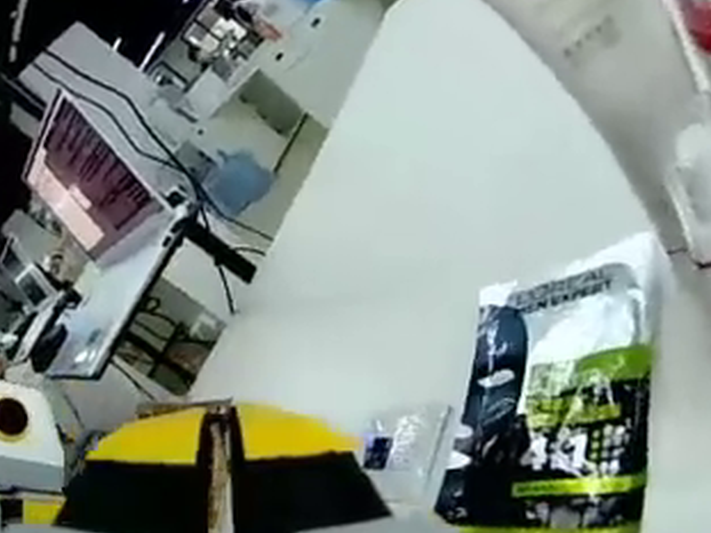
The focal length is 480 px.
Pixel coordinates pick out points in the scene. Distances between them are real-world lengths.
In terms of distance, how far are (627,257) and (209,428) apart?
0.24 metres

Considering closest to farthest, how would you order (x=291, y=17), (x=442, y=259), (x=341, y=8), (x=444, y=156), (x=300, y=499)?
(x=300, y=499) → (x=442, y=259) → (x=444, y=156) → (x=341, y=8) → (x=291, y=17)

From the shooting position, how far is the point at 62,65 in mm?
3549

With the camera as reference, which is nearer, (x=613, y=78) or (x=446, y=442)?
(x=613, y=78)

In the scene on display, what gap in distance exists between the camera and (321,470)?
0.277ft

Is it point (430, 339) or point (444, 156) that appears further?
point (444, 156)

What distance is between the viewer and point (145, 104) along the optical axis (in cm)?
370.1

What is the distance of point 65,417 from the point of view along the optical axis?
1565 millimetres

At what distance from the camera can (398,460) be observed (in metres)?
0.28

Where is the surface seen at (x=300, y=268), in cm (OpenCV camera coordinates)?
(-6.4, 0.3, 55.9)

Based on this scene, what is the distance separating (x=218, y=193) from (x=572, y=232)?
138.89 inches

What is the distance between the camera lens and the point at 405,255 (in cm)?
42.1

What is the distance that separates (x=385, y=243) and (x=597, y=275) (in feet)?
0.78

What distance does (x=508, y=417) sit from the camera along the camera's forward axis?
0.24 m

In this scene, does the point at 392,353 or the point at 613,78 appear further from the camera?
the point at 392,353

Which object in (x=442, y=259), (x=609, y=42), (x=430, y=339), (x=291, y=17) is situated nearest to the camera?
(x=609, y=42)

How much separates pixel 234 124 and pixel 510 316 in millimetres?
3679

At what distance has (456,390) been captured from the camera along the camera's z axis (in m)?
0.28

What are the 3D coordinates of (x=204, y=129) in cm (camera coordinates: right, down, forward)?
(-116.7, -107.7, 352.1)

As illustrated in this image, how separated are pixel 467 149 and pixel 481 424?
10.81 inches

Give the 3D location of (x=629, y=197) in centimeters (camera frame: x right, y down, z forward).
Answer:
(17.4, -3.3, 26.2)

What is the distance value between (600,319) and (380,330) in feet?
0.61

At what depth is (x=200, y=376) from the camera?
1.849ft
